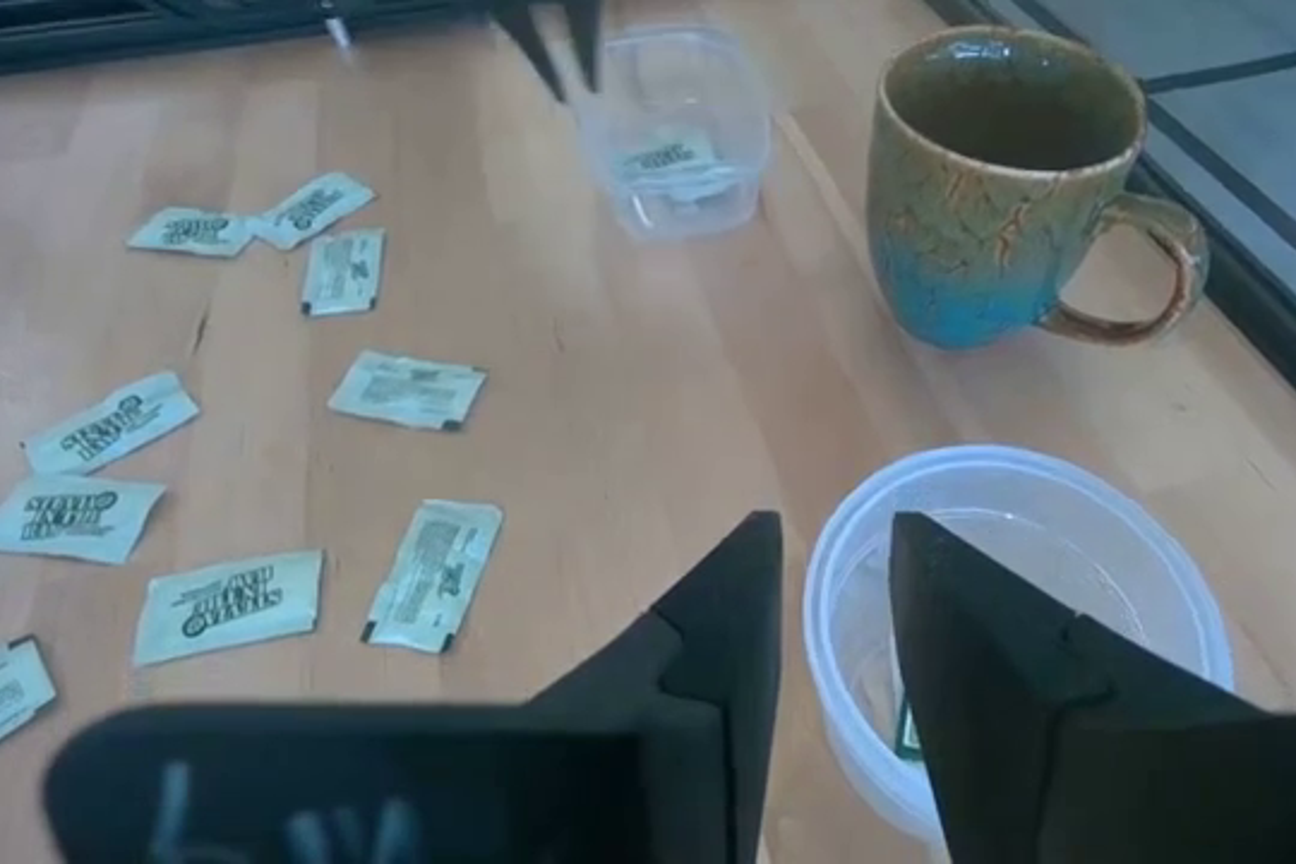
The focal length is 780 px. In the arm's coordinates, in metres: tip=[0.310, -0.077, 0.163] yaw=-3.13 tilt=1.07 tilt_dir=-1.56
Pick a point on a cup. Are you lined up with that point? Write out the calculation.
Cup: at (1011, 116)
Going straight down, the gripper lands at: (786, 852)
Gap right in the picture: about 0.100 m
Gap up in the picture: about 0.263 m
Picture right, in the arm's axes = (cos(yaw), sin(yaw)) = (cos(-3.13), sin(-3.13)) = (-1.000, -0.012)
Picture up, in the arm's axes = (-sin(yaw), cos(yaw)) = (0.012, -1.000)
Move = gap right * picture right + gap up * picture up = 0.100 * (-1.000, -0.012) + 0.263 * (0.012, -1.000) = (-0.097, -0.264) m
Target = tip + move = (0.310, -0.077) + (-0.097, -0.264) = (0.213, -0.341) m
Length of the move = sqrt((-0.097)^2 + (-0.264)^2) = 0.281 m
Lined up (within 0.02 m)? 0.281 >= 0.02, so no
